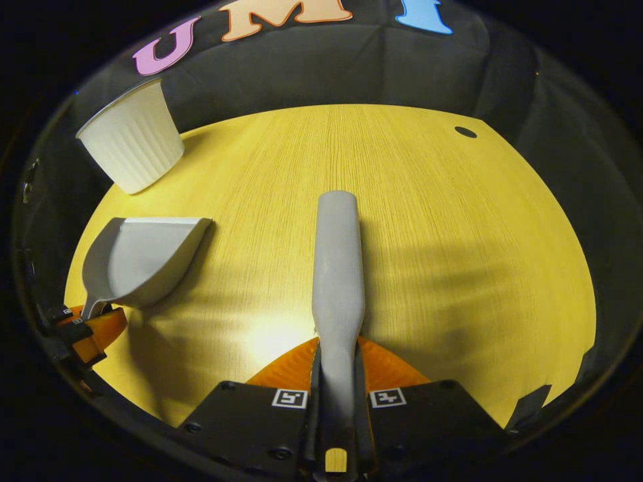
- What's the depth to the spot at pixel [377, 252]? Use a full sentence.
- Relative to the camera, the spot at pixel [377, 252] sits at a depth of 18.7 centimeters.
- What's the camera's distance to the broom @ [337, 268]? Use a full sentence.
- The camera is separated from the broom @ [337, 268] by 11.8 centimeters.
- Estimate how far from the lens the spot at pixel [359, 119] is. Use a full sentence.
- The spot at pixel [359, 119] has a depth from the camera of 33.1 centimeters.
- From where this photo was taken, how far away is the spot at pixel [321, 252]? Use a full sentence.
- The range from the camera to the spot at pixel [321, 252] is 12.8 centimeters.
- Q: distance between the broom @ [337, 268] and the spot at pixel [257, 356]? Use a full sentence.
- The spot at pixel [257, 356] lies at a distance from the broom @ [337, 268] of about 11.1 centimeters.
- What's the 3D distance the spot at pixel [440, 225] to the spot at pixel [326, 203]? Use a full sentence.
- The distance of the spot at pixel [440, 225] from the spot at pixel [326, 203] is about 12.8 centimeters.
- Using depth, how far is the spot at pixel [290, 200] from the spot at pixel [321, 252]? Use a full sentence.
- The vector from the spot at pixel [290, 200] to the spot at pixel [321, 252] has a length of 12.2 centimeters.
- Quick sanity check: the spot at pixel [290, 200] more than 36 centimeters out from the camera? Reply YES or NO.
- NO
